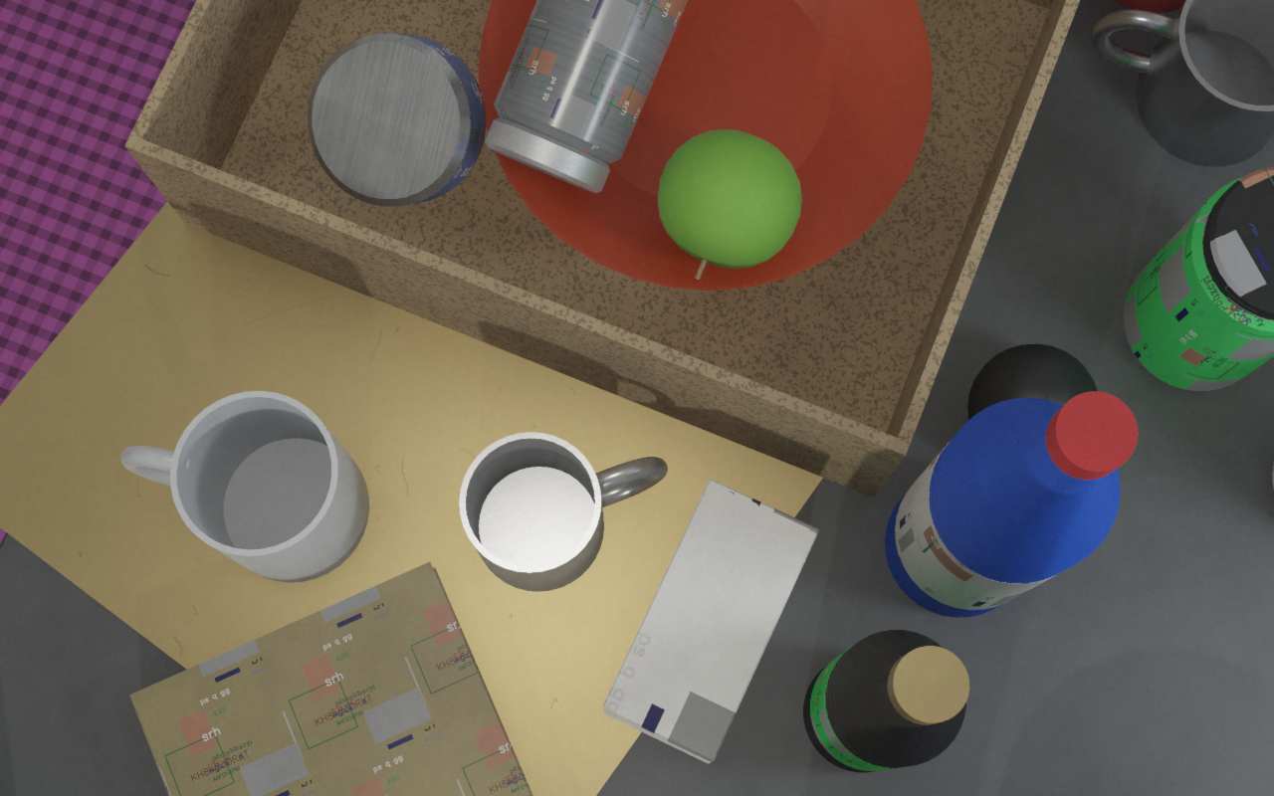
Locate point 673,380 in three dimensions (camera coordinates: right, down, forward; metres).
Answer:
(0.018, -0.008, 0.899)

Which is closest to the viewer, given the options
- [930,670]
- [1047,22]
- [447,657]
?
[930,670]

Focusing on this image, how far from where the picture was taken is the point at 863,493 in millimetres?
972

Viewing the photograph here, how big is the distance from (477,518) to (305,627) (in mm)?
103

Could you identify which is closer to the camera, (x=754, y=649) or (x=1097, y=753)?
(x=754, y=649)

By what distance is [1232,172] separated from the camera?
101.3 cm

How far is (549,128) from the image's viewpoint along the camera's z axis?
87.0 cm

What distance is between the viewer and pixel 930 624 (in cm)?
95.9

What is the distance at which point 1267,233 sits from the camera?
84.8 centimetres

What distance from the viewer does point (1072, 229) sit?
100.6 centimetres

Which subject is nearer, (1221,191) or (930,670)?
(930,670)

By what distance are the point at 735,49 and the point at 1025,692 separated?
1.197ft

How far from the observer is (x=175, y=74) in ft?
2.945

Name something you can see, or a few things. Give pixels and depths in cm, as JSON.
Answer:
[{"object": "mug", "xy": [1179, 92], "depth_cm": 95.9}, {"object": "jar", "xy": [580, 85], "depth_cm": 86.8}]

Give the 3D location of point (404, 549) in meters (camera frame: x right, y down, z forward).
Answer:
(-0.122, 0.079, 0.967)

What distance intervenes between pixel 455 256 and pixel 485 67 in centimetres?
11.1

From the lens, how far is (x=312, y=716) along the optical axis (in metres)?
0.924

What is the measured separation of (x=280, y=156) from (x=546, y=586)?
281 mm
